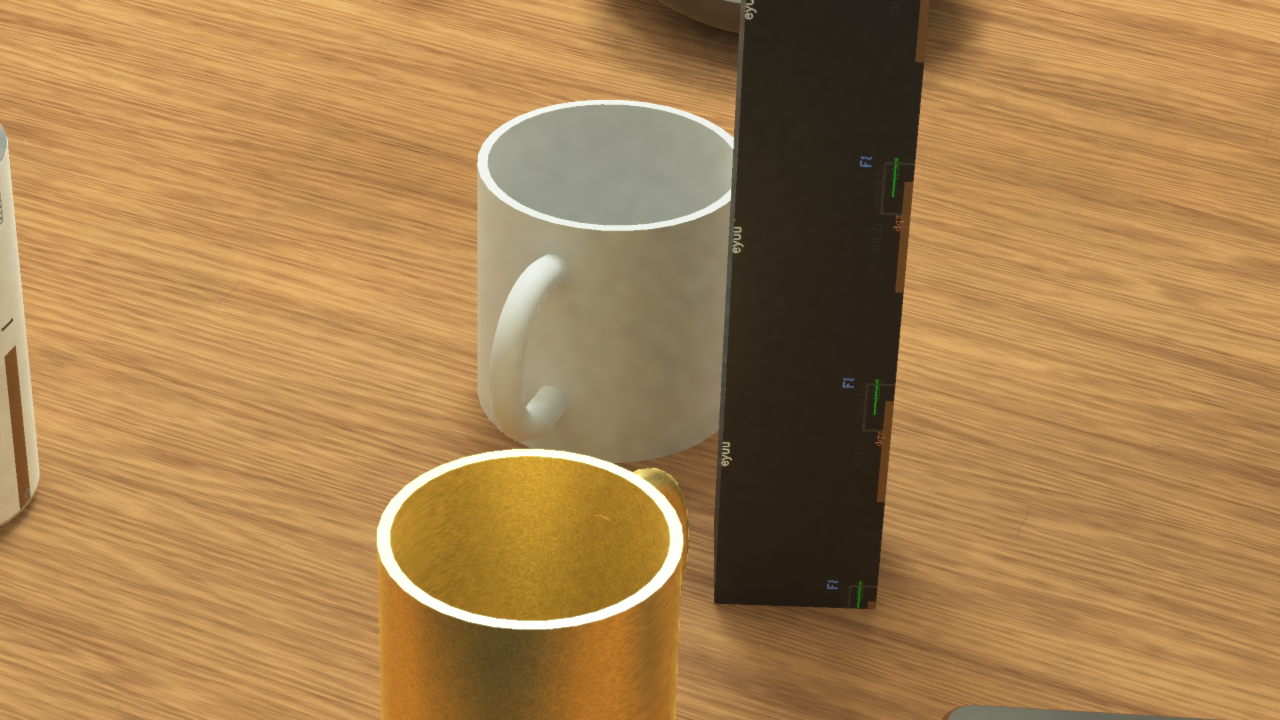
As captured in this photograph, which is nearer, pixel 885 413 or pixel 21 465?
pixel 885 413

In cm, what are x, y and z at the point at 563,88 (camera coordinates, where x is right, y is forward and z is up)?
(-2.9, 112.7, 10.3)

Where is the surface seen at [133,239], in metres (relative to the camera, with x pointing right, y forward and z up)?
(-0.174, 1.023, 0.041)

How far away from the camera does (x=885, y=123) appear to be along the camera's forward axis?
30.42 inches

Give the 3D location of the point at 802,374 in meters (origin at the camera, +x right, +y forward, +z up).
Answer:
(0.044, 0.815, -0.004)

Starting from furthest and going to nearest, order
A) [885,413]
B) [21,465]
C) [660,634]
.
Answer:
1. [21,465]
2. [885,413]
3. [660,634]

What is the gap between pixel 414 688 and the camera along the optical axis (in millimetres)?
714

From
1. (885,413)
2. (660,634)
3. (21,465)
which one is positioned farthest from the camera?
(21,465)

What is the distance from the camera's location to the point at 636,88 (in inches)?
44.45

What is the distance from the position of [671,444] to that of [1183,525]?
0.517 feet

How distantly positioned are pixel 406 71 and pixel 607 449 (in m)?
0.272

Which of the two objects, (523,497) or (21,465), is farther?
(21,465)

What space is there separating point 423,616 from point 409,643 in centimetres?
1.2

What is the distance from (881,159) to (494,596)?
0.499ft

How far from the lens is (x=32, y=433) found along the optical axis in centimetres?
88.0

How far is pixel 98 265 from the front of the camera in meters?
1.008

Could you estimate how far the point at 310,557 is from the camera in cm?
87.2

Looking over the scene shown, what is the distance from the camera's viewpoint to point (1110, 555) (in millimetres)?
884

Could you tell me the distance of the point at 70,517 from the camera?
0.885 meters

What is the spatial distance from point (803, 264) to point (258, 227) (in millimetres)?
296

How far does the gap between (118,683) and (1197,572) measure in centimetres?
31.5

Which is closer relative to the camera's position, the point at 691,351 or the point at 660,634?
the point at 660,634

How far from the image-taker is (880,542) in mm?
845
